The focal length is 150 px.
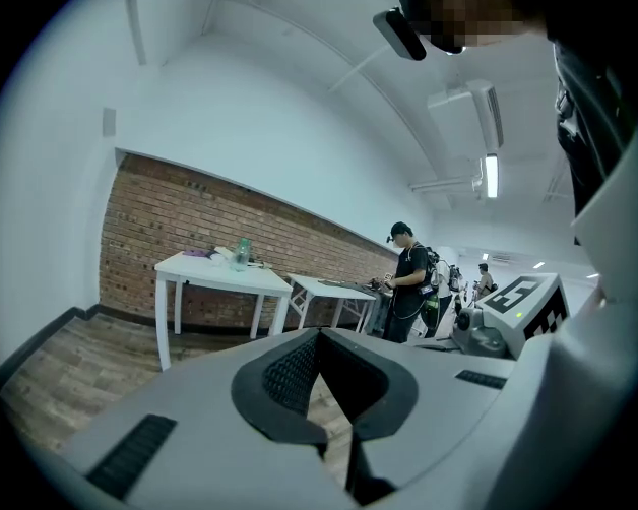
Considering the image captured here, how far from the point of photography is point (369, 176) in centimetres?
193.7

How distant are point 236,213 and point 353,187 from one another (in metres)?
1.368

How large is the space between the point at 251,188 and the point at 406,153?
266.2 centimetres

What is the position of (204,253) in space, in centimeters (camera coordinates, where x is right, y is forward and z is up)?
(-94.8, 109.9, 1.3)

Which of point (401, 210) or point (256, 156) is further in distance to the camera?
point (401, 210)

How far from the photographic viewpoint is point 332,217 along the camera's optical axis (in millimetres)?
1687

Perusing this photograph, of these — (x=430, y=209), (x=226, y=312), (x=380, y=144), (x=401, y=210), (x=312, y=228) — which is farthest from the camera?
(x=430, y=209)

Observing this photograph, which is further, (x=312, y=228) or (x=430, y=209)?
(x=430, y=209)

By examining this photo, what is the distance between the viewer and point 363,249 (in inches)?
85.70

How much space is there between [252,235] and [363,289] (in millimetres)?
1247

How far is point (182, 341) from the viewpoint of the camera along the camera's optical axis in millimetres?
929

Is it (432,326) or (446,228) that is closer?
(432,326)

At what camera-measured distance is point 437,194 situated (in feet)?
9.739

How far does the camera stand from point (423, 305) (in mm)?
1276

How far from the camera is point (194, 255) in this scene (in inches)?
39.04

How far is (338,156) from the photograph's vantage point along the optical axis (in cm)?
162.0

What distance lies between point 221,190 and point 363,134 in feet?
6.425

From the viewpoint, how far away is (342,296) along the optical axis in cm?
120.0

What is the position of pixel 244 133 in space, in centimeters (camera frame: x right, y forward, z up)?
(-64.1, 104.3, 105.5)

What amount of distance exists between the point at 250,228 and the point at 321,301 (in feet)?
3.989

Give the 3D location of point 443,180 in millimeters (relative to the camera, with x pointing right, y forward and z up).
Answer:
(2228, 2160, 1333)

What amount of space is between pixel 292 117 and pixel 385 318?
2.364 meters

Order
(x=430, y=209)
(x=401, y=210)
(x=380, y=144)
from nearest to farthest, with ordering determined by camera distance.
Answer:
(x=380, y=144), (x=401, y=210), (x=430, y=209)
